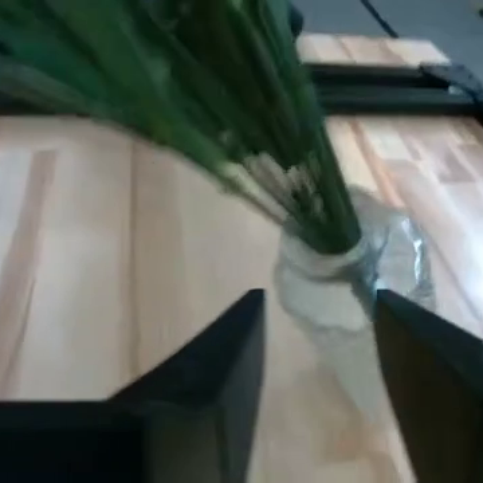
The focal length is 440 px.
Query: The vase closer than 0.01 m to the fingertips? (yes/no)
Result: No
